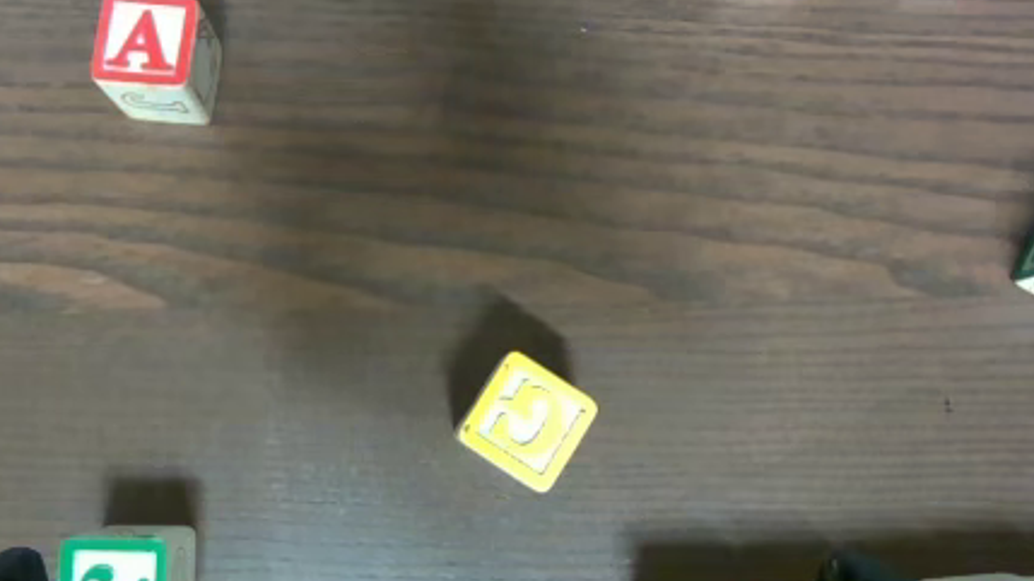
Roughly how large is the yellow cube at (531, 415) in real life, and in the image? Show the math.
Actual size ≈ 3.0 cm
Endpoints: (499, 465), (557, 376)
Apparent size = sqrt((557 - 499)^2 + (465 - 376)^2) = 106 px
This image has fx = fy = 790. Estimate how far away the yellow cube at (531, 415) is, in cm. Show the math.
Distance from the camera = focal length * actual size / apparent size = 790 * 3.0 / 106 = 22.4 cm
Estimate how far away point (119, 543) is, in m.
0.218
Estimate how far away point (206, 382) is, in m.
0.254
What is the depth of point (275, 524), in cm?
24.8
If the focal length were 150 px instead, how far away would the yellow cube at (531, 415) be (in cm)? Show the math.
Distance from the camera = focal length * actual size / apparent size = 150 * 3.0 / 106 = 4.2 cm
